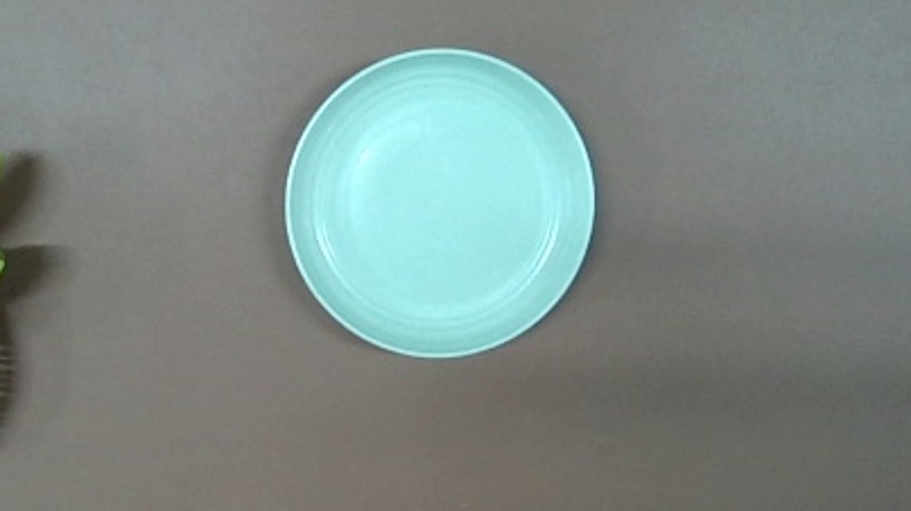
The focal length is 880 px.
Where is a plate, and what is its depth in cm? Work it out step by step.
Position in the image: (439, 182)
Opposite edges: (285, 203), (593, 203)
Span in the image = 593 - 285 = 308 px
Real span: about 19.9 cm
Depth = focal length * real span / span in the image = 880 * 19.9 / 308 = 56.9 cm
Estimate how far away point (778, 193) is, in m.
0.583
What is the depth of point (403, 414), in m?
0.622
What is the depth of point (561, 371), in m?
0.612
